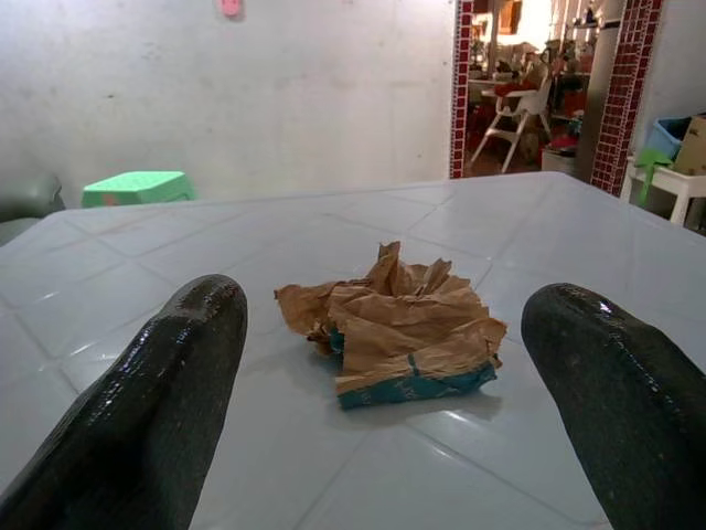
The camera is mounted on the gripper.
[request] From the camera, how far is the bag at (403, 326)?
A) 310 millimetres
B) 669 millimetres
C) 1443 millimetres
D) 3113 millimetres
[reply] A
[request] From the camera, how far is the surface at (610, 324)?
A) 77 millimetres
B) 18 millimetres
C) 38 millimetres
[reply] A
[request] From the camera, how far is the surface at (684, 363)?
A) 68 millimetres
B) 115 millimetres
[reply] A
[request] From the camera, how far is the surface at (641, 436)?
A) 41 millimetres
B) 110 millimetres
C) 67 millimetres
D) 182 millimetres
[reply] C
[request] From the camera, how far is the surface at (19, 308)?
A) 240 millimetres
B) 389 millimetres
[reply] B
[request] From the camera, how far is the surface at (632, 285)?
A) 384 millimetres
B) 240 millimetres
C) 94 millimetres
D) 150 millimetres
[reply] A
